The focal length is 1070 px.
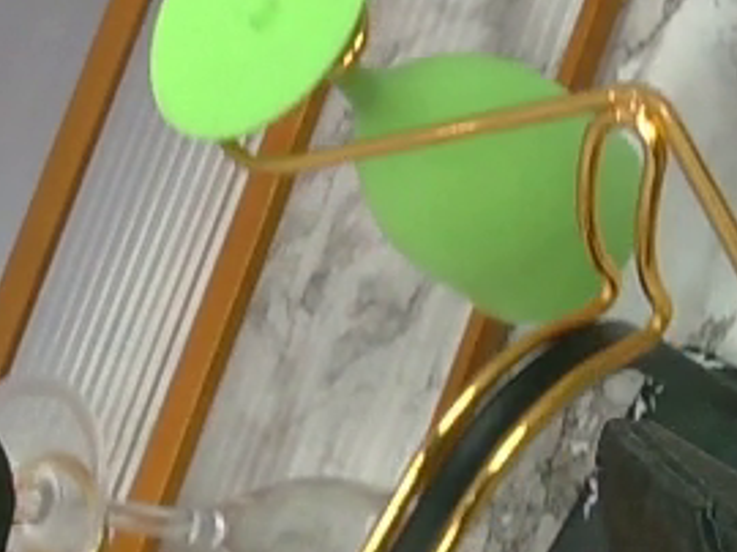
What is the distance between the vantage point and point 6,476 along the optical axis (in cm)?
14.6

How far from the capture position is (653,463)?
12.5 centimetres

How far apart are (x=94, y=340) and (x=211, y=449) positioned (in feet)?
0.52

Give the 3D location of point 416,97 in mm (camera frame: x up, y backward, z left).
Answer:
(54, -327, -14)

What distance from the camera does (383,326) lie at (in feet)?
1.89

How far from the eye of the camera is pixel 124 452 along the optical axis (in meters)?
0.45

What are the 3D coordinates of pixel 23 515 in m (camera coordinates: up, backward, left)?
(-0.066, -0.292, 0.096)

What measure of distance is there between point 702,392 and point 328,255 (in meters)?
0.23

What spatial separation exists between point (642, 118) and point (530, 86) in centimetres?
14.3

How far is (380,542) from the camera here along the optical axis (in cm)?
22.6

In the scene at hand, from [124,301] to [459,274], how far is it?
17.8cm

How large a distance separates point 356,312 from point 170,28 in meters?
0.31

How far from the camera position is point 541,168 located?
33.8cm

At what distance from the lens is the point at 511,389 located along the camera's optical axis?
22.5 centimetres

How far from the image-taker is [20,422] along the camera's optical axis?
29.6cm

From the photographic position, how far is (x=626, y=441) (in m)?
0.14

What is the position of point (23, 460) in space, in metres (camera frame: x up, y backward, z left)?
(-0.051, -0.295, 0.096)

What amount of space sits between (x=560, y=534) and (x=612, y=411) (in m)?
0.06
